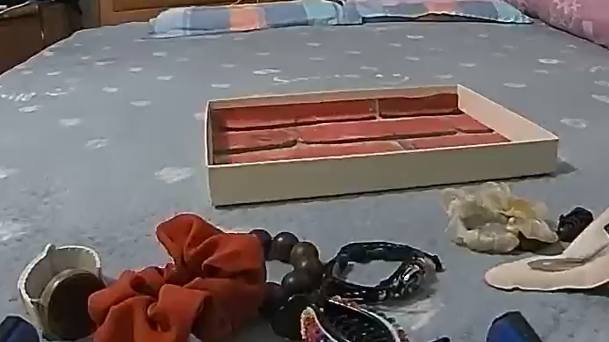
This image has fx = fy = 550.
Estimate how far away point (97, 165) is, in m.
0.567
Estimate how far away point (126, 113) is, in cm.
78.0
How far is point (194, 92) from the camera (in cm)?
89.8
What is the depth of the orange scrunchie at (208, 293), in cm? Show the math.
True size ≈ 9.6 cm
Opposite edges: (89, 309), (264, 258)
Apparent size = √((264 − 89)² + (309 − 258)²) = 182 px
Depth = focal length × true size / apparent size = 550 × 9.6 / 182 = 29.0 cm
